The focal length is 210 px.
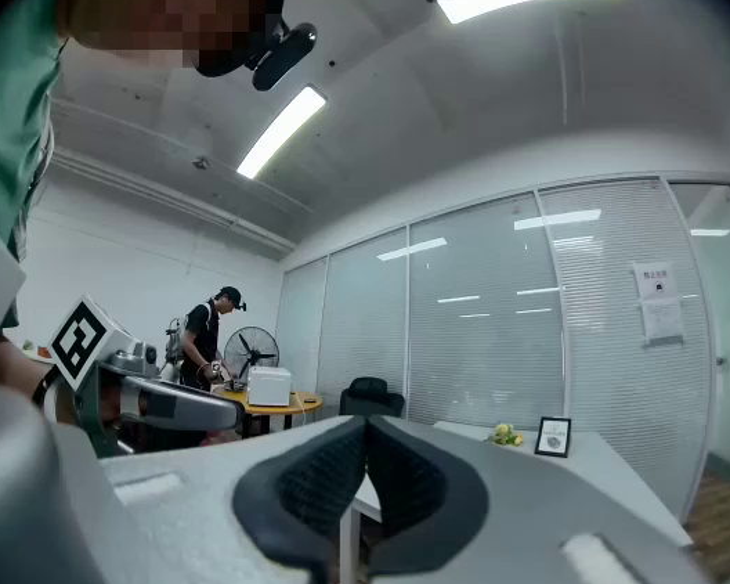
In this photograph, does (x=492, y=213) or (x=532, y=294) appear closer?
(x=532, y=294)

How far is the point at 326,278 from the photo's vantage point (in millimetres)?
2560

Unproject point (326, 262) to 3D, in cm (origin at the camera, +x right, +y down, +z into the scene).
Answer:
(-48.5, -38.3, 264.5)

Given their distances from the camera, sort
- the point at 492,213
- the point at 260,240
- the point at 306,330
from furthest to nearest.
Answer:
the point at 260,240 > the point at 306,330 > the point at 492,213

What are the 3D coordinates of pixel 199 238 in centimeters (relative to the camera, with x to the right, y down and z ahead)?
(-245.8, -83.9, 264.1)

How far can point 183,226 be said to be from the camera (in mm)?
2486

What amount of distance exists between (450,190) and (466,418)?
6.296ft

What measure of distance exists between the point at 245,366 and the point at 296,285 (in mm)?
1340

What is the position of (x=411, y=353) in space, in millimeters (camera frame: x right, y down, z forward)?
(370, 488, 1587)

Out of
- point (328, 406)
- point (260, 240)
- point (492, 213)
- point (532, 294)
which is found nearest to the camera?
point (532, 294)

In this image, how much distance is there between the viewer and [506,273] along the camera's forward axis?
4.243 ft

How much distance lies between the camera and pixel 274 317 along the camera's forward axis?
3.161 metres

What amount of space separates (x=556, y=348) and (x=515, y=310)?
356 mm

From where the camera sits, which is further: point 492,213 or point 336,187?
point 336,187

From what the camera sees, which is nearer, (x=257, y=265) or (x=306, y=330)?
(x=306, y=330)

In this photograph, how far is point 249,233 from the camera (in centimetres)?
284.6

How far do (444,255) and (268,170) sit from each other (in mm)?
2916

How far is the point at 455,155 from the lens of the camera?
185.8 centimetres

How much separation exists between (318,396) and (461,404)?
1.390m

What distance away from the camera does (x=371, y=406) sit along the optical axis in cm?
145.6

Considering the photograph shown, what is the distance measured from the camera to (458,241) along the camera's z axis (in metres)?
1.601

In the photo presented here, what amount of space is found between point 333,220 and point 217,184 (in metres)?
1.996

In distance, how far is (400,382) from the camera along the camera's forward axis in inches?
61.69
